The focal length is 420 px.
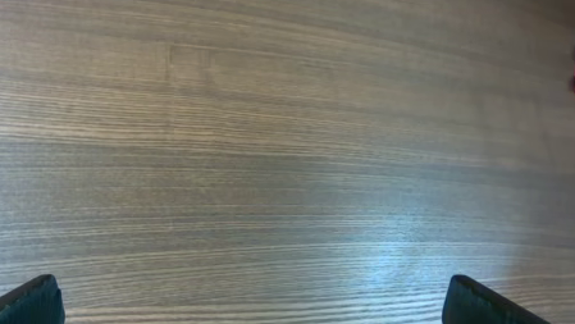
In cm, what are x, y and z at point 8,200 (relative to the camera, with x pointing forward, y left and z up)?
(26.9, 19.0, -2.6)

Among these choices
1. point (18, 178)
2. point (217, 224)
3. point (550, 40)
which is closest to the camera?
point (18, 178)

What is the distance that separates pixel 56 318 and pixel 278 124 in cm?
30.4

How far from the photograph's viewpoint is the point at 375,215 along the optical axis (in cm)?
39.4

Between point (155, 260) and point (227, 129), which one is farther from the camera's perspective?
point (227, 129)

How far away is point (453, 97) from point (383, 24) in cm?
12.0

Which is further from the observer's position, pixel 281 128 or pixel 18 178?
pixel 281 128

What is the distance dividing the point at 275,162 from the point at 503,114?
1.076 ft

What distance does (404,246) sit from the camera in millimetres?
395

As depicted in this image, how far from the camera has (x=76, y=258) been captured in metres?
0.275

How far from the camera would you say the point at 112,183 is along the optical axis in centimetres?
30.2

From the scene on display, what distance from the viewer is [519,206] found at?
1.580 ft

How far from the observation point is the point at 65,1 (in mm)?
336

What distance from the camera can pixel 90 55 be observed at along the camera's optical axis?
32.9 cm

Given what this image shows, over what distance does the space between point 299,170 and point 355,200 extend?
0.200 feet

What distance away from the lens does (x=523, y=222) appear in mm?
475

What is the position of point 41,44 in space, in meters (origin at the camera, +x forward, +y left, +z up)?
(0.315, 0.197, 0.095)

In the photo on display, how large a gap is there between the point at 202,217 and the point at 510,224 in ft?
1.108

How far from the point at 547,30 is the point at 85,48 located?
0.657 metres

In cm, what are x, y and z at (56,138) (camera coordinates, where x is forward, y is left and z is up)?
(29.6, 17.2, 1.7)

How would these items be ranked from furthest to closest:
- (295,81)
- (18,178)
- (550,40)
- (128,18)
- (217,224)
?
(550,40) → (295,81) → (128,18) → (217,224) → (18,178)

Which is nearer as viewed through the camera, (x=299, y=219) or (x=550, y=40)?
(x=299, y=219)

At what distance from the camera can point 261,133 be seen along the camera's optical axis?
372 mm
